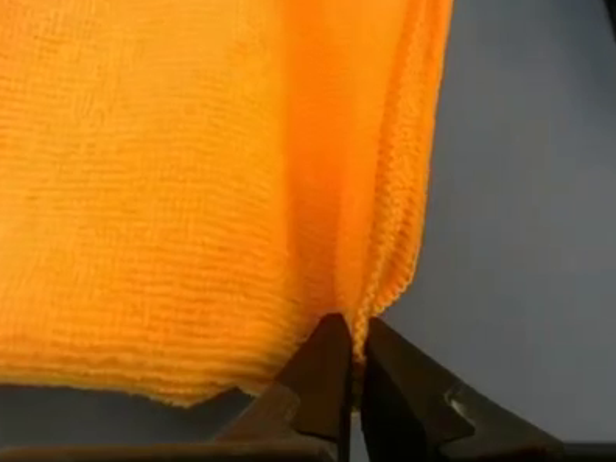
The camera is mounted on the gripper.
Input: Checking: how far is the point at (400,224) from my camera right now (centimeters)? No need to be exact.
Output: approximately 12 centimeters
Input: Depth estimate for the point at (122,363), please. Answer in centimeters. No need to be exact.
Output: approximately 9 centimeters
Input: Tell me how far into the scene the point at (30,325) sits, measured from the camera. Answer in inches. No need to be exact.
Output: approximately 3 inches
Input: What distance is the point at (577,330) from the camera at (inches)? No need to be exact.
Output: approximately 6 inches
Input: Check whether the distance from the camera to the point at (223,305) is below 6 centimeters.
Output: no
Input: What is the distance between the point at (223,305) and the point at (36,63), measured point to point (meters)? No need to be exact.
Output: approximately 0.06 meters
